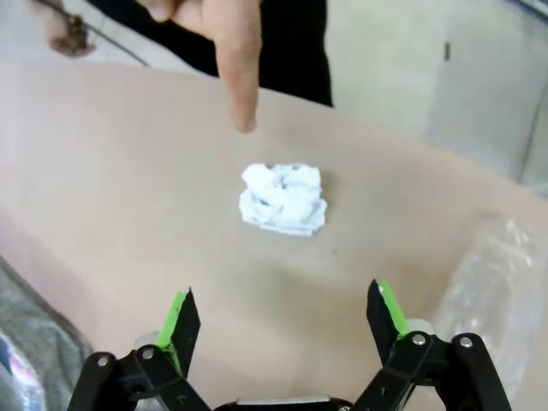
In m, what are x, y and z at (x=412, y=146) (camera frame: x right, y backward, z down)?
(0.099, -0.203, -0.048)

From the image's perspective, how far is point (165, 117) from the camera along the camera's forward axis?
0.251 meters

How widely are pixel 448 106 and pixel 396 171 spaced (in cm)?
105.1

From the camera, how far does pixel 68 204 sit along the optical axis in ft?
0.920

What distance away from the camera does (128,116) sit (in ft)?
0.859

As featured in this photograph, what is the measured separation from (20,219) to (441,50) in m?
1.382

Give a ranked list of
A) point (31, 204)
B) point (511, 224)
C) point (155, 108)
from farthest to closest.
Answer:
point (31, 204), point (155, 108), point (511, 224)

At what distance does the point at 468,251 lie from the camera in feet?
0.627

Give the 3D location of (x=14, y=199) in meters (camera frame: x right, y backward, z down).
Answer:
(-0.336, -0.311, -0.020)

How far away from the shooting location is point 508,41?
90.8 centimetres

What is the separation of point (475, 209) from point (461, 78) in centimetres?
112.0

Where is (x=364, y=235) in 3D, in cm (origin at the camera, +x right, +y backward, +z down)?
(6.4, -21.1, 1.5)

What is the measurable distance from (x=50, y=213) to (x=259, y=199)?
25.3 cm

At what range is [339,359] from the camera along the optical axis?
212mm

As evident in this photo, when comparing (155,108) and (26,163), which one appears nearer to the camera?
(155,108)

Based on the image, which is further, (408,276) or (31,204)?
(31,204)

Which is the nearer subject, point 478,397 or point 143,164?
point 478,397

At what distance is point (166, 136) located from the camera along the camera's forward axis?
250mm

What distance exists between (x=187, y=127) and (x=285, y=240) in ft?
0.400

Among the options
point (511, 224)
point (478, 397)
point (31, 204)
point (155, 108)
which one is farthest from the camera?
point (31, 204)

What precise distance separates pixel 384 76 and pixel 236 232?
1.088 m

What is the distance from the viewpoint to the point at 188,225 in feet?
0.798

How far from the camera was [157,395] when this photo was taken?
0.246 feet
